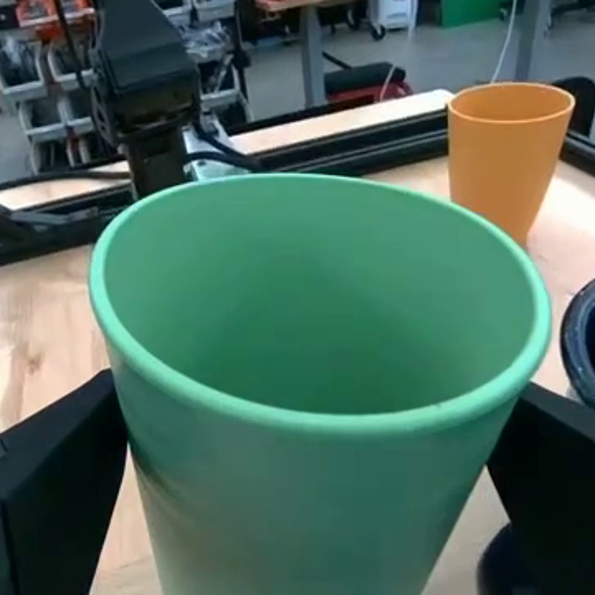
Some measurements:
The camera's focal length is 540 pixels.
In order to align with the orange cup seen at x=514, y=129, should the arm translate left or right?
Right.

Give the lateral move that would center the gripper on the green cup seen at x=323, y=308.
Right: 0.8 centimeters.

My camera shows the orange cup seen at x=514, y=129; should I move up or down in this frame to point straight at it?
Up.

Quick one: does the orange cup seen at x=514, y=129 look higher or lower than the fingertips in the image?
Higher.

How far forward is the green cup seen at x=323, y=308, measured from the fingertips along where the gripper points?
3.0 centimeters.

